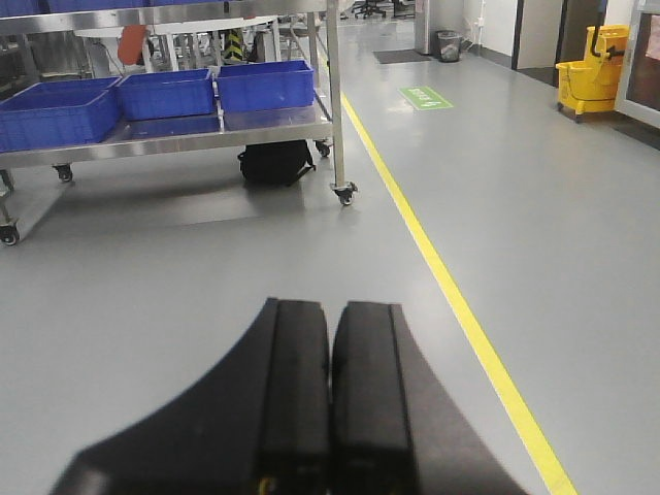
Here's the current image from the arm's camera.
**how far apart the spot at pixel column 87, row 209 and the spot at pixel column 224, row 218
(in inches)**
26.9

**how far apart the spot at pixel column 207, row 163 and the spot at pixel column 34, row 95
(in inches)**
34.9

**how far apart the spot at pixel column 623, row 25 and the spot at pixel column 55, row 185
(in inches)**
135.5

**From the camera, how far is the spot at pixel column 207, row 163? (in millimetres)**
2859

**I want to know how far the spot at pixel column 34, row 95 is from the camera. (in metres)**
2.330

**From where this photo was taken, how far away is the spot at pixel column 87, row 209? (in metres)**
2.383

